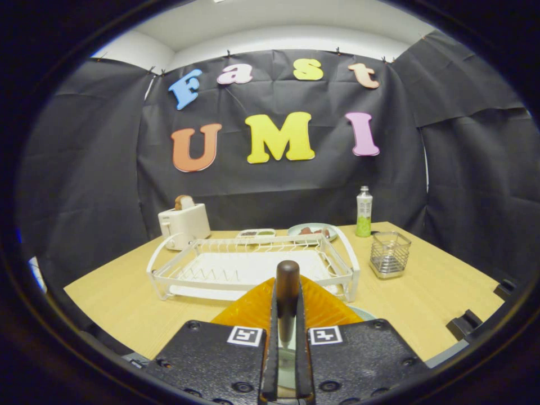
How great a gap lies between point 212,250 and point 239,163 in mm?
533

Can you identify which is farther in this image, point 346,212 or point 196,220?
point 346,212

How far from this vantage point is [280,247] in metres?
0.576

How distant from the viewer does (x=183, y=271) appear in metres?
0.400

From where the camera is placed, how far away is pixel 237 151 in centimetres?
89.7

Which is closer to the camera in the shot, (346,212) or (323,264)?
(323,264)

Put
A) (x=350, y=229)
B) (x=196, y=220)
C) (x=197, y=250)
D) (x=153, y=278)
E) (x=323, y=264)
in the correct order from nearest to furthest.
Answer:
(x=153, y=278), (x=323, y=264), (x=197, y=250), (x=196, y=220), (x=350, y=229)

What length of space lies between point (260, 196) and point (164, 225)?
501 mm

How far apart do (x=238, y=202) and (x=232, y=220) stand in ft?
0.361

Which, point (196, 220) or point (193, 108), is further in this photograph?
point (193, 108)

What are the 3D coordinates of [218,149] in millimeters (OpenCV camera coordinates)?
(-276, -317, 897)

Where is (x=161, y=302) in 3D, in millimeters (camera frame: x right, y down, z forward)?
(-234, 230, 264)

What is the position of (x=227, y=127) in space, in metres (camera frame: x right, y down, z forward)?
(-0.237, -0.458, 0.881)

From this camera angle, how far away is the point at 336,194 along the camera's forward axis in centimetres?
88.1

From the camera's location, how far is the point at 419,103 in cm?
65.3

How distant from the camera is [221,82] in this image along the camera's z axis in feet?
2.753

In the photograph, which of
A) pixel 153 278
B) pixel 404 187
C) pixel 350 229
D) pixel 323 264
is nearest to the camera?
pixel 153 278

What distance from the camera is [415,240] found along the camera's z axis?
1.516ft

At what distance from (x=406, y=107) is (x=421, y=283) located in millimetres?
1194

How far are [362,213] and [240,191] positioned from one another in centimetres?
59.0

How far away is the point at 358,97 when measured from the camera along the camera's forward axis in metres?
0.813

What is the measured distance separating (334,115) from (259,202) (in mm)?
686

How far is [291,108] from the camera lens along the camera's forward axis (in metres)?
0.859
